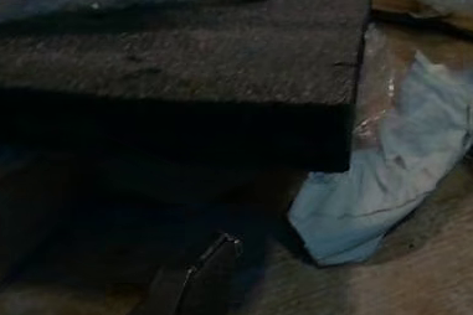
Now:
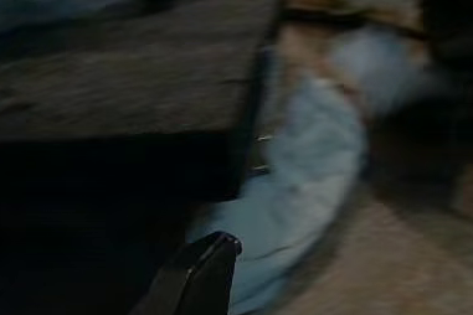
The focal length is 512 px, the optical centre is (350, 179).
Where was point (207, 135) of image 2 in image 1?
[324, 110]
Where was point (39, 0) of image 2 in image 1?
out of view
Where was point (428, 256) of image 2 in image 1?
out of view
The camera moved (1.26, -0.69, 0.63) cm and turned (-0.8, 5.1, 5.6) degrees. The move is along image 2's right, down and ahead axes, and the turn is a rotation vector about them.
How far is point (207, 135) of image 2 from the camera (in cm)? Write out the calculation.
Match in image 1: (324, 110)
Lens distortion: small
Corrected for the turn = (324, 110) rotated by (0.8, -5.1, -5.6) degrees = (271, 107)
Shift in x = 271 − 207 = 64 px
Pixels from centre = 271 − 350 = -79 px
Depth = (focal length × move right − pixels from centre × move ahead) / shift = (512 × 1.26 − (-79) × 0.63) / 64 = (645.12 − (-49.77)) / 64 = 694.89 / 64 = 10.9 cm
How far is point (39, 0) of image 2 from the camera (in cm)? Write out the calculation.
Match in image 1: out of view, so can't triangulate
Depth ≈ 20.0 cm
